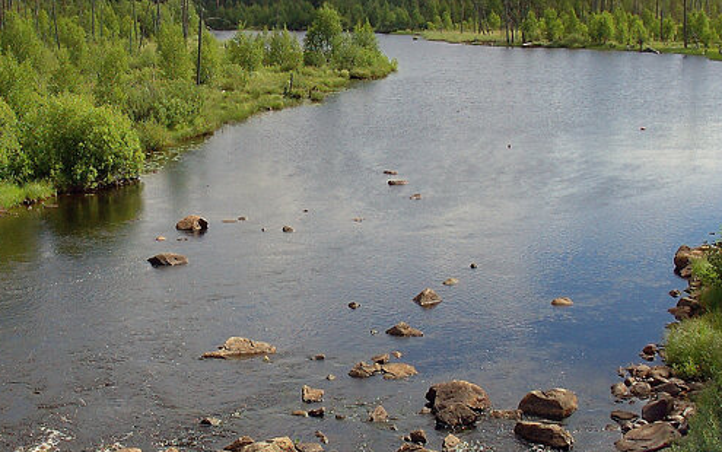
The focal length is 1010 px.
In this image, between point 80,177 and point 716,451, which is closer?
point 716,451

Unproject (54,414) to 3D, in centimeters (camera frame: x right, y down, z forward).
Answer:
(-727, 448, 2330)

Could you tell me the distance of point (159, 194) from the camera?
5264 centimetres

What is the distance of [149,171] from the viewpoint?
60179 millimetres

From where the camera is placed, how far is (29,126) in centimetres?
5434

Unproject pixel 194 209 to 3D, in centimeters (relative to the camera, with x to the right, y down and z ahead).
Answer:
(-815, -81, 4851)

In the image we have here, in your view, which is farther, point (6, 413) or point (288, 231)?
point (288, 231)

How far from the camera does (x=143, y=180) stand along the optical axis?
57.1 metres

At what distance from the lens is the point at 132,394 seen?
2475 centimetres

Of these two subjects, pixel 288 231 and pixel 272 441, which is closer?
pixel 272 441

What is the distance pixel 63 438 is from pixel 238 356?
665 centimetres

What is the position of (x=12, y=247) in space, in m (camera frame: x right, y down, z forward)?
(-14.48, 0.89, 40.58)

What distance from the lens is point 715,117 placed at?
77995 mm

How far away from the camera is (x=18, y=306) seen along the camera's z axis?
3203 cm

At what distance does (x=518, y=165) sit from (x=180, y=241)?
79.0 feet

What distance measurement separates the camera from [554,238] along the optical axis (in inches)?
1629

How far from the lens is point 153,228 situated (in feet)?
146

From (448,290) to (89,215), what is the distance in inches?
824

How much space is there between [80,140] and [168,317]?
24279 mm

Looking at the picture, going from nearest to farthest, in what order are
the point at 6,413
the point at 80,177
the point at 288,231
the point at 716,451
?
the point at 716,451
the point at 6,413
the point at 288,231
the point at 80,177

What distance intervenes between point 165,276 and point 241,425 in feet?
46.2

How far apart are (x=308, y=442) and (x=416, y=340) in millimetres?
7728

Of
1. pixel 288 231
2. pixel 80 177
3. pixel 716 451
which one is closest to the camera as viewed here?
pixel 716 451
